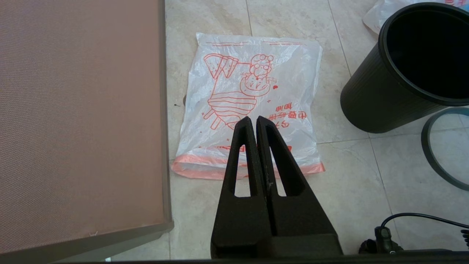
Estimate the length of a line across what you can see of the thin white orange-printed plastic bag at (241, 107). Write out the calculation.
Physical size ~ 35.7 cm
Opposite edges: (185, 104), (310, 112)
Size in pixels = sqrt((310 - 185)**2 + (112 - 104)**2) = 125 px
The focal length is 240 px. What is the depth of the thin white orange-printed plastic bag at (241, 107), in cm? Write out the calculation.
Distance = focal length * physical size / size in pixels = 240 * 35.7 / 125 = 68.5 cm
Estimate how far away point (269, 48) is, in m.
0.758
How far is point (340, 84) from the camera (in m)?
0.788
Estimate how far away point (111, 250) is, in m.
0.356
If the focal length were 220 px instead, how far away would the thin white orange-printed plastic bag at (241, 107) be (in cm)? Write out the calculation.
Distance = focal length * physical size / size in pixels = 220 * 35.7 / 125 = 62.8 cm
